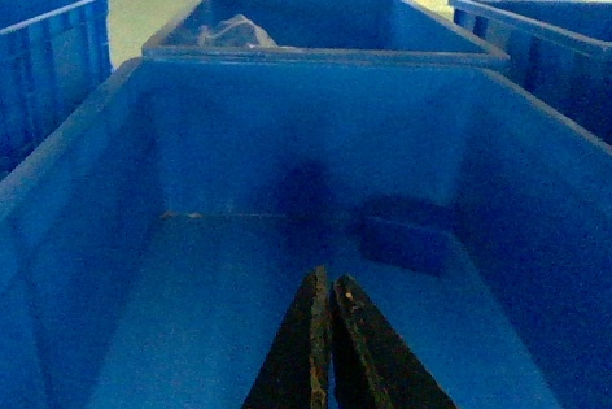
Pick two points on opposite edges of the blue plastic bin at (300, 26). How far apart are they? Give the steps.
Physical size ~ 34.1 cm
Opposite edges: (170, 22), (469, 33)
Size in the image = sqrt((469 - 170)**2 + (33 - 22)**2) = 299 px
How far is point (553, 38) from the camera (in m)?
0.573
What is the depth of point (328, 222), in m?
0.503
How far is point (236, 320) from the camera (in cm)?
38.9
